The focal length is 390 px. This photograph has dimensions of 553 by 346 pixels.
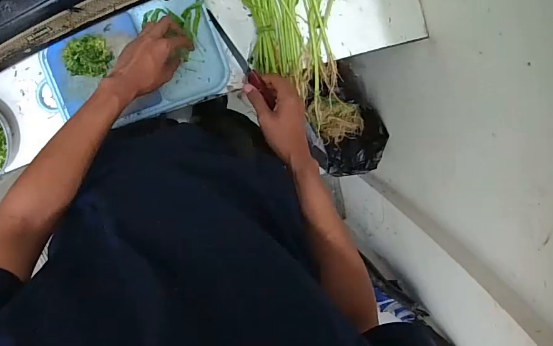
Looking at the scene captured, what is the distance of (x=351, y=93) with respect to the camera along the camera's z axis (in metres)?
1.23

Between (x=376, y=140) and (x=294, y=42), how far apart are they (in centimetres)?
56.6

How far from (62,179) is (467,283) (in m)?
0.81

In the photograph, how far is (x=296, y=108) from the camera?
57.3 centimetres

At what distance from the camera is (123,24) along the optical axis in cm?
58.7

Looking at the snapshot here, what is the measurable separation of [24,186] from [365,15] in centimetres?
65.5

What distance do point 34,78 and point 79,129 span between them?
29.0 centimetres

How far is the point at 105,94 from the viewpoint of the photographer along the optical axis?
0.47 meters

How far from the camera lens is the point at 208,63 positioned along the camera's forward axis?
2.125 ft

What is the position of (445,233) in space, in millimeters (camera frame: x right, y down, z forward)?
(421, 136, 867)

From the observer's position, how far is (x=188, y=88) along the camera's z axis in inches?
25.57

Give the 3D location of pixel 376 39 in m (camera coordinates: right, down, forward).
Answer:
(0.212, -0.261, 0.723)

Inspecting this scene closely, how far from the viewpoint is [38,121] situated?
1.990ft

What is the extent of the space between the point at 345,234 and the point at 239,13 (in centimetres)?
41.4

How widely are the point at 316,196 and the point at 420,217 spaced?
1.914 feet

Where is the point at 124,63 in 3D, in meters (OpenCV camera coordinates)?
(-0.212, -0.161, 0.507)

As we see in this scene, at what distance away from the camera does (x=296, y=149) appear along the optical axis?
21.93 inches

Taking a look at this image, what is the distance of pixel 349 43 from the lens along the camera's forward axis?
70.6 cm
